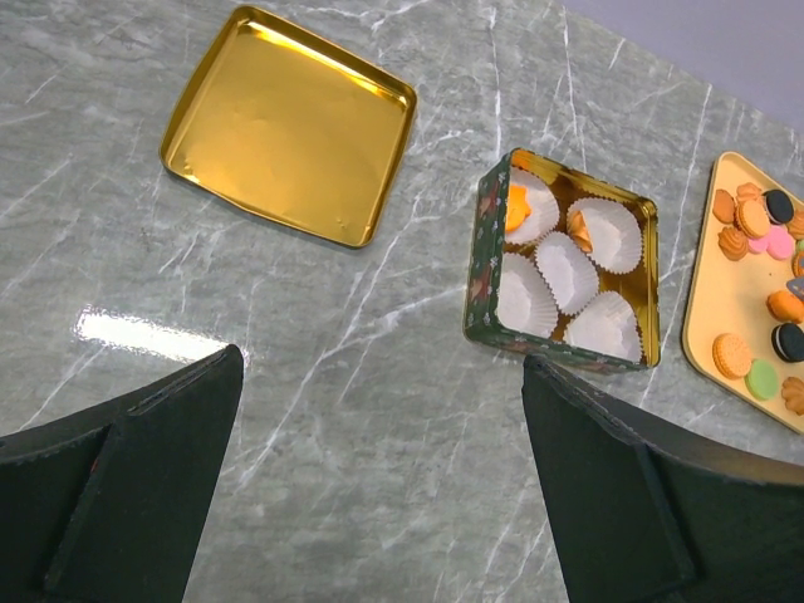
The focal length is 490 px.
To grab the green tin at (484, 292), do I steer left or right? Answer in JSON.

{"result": "right"}

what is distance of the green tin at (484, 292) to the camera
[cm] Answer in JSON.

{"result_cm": 40.6}

